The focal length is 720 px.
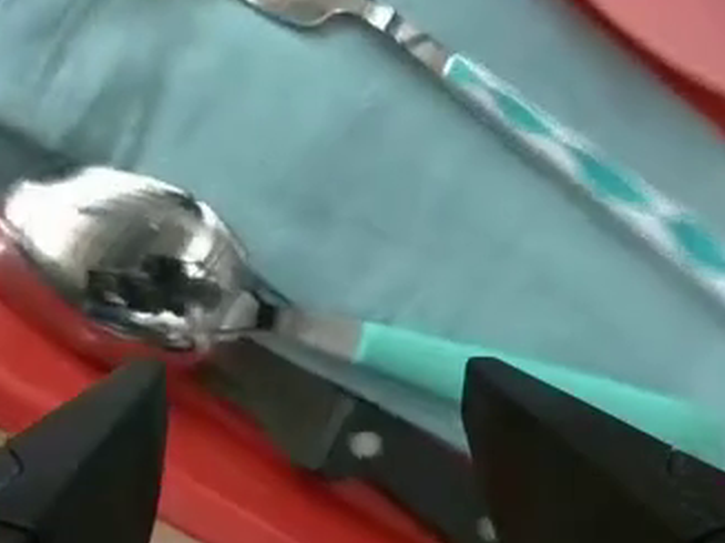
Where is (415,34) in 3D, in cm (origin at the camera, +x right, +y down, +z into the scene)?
(1.2, -5.8, 17.9)

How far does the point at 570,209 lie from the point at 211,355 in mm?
103

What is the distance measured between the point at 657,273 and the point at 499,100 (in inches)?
2.67

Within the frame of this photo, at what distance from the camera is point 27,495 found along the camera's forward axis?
61 mm

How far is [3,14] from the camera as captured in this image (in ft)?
0.441

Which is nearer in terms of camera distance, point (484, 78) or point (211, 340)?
point (211, 340)

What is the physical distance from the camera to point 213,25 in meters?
0.158

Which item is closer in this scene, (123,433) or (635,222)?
(123,433)

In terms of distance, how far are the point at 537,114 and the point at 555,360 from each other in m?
0.064

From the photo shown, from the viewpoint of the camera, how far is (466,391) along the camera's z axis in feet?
0.354

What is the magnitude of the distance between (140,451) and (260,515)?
70 millimetres

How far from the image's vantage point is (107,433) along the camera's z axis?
0.075 m

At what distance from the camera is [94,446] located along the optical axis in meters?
0.071

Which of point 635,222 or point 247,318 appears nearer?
point 247,318

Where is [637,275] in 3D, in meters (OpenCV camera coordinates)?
(0.074, 0.001, 0.207)

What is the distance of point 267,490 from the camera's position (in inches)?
6.22

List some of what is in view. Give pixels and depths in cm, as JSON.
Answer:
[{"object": "knife", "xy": [322, 419], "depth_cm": 16.7}, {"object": "spoon", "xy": [127, 271], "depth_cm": 14.4}]

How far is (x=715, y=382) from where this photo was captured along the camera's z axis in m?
0.215
